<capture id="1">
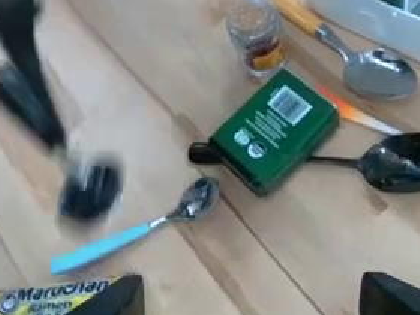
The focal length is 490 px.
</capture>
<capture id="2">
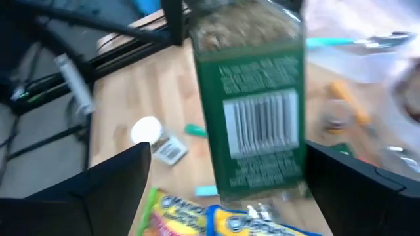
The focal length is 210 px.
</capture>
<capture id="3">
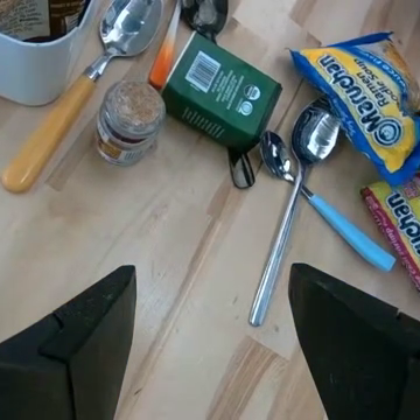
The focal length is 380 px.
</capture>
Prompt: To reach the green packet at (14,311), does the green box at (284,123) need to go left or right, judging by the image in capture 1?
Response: Left

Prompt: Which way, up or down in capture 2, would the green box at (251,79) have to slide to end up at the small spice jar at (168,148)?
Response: Down

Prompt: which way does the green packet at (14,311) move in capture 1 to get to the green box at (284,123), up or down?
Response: Up

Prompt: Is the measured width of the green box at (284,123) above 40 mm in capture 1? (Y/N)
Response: Y

